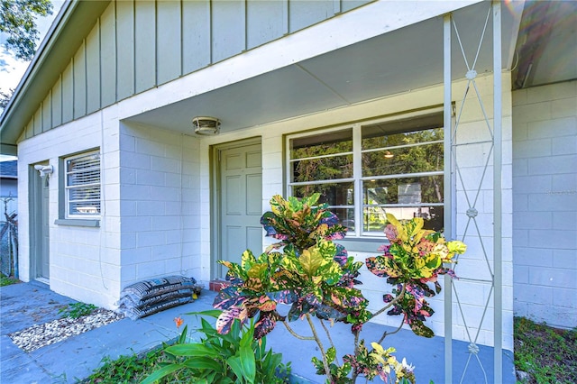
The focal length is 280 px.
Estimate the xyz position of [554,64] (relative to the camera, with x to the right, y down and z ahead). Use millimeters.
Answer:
(2488, -1195, 2596)

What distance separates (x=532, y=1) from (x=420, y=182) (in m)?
1.60

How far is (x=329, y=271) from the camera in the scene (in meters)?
1.17

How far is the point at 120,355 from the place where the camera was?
2.53 metres

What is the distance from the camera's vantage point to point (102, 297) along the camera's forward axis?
12.3 feet

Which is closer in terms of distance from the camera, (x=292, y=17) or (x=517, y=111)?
(x=292, y=17)

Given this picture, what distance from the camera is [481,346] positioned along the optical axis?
2.43m

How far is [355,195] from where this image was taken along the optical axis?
3.16 meters

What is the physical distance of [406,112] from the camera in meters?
2.85

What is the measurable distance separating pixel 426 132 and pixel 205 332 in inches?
106

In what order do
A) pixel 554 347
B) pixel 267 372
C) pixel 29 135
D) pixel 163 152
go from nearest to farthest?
pixel 267 372 < pixel 554 347 < pixel 163 152 < pixel 29 135

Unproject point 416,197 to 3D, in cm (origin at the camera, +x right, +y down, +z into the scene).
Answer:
(132, 6, 286)

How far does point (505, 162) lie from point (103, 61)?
4904 mm

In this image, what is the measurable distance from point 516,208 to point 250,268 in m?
3.23

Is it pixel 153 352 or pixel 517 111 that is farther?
pixel 517 111

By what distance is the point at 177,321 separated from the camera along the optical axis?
2.27m

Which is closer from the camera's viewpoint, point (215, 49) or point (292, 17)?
point (292, 17)

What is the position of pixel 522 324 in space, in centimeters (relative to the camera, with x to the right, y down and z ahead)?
(242, 137, 287)

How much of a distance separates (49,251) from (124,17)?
14.0 ft

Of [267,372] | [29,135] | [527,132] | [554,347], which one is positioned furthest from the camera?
[29,135]

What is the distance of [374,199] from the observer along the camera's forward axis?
3078mm

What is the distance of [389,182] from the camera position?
299 centimetres

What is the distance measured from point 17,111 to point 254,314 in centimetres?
629
